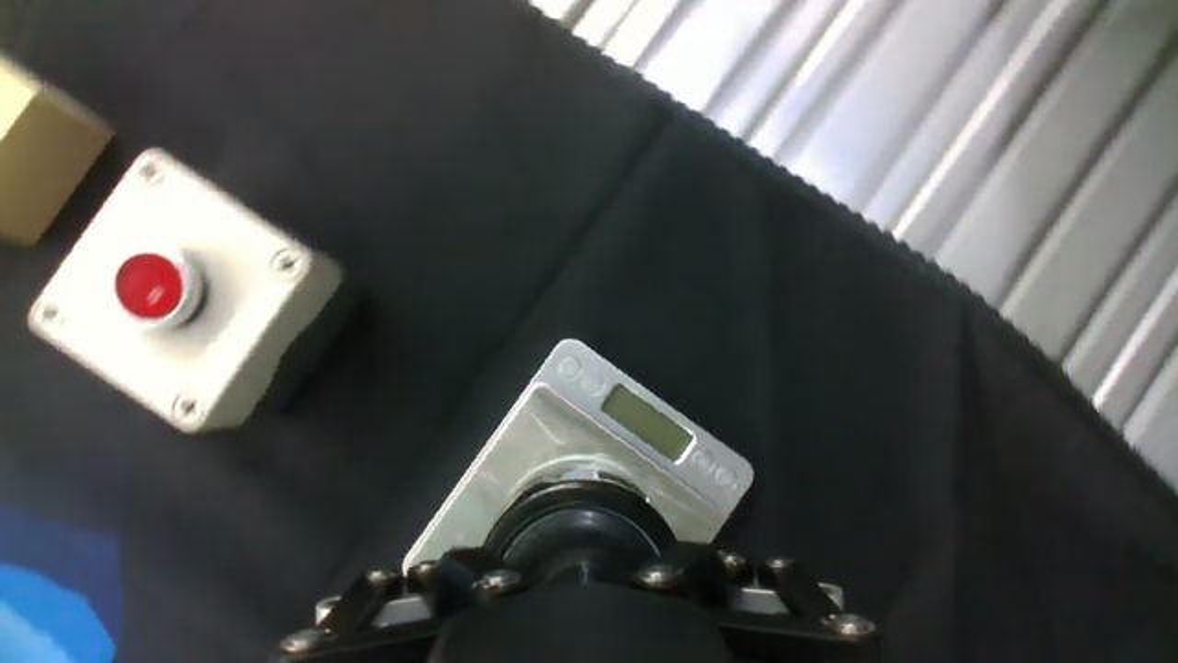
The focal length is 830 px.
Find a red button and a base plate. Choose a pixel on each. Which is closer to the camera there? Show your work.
Red button: at (173, 302), depth ≈ 28.7 cm
Base plate: at (626, 422), depth ≈ 37.1 cm
Depths: 28.7 < 37.1
Closer to the camera: red button
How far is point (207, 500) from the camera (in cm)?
37.3
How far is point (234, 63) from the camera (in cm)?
38.8
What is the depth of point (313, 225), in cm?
38.4
